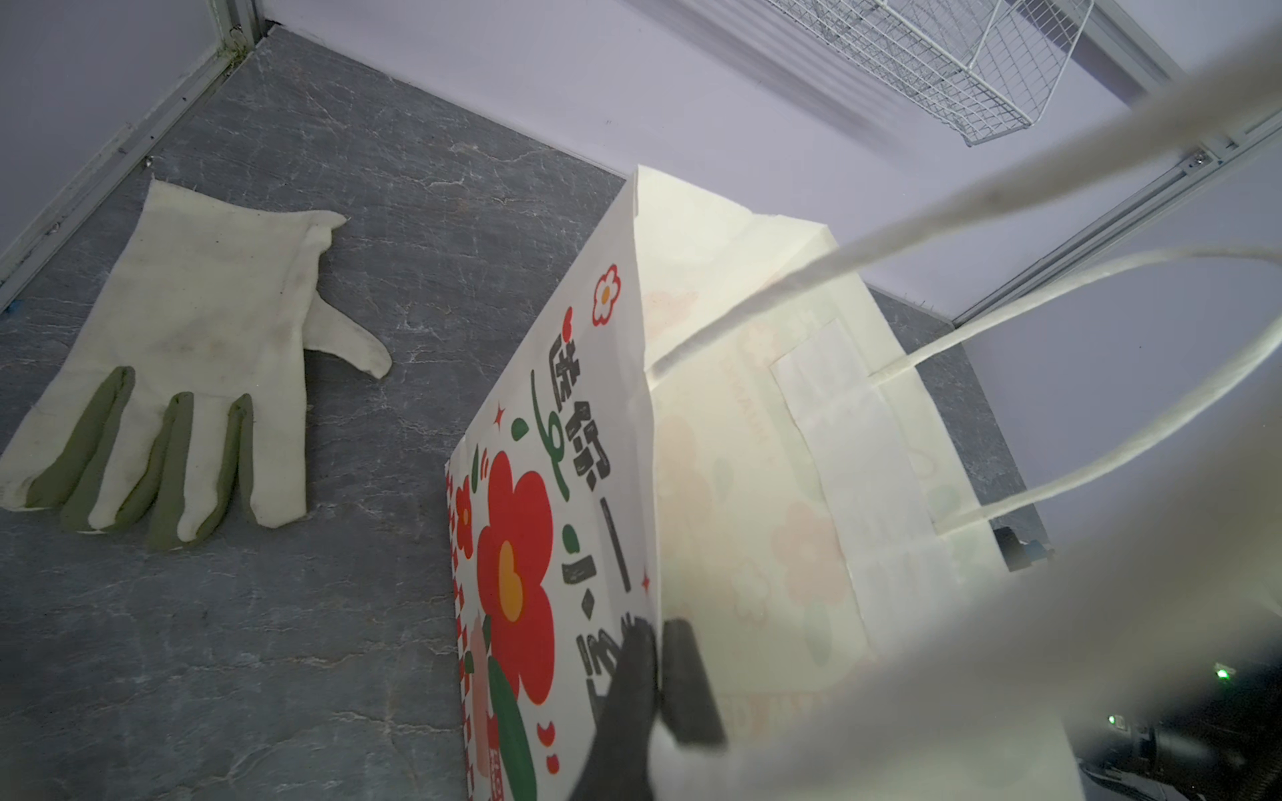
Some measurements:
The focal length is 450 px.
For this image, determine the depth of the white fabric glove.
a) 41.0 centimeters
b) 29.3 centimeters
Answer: b
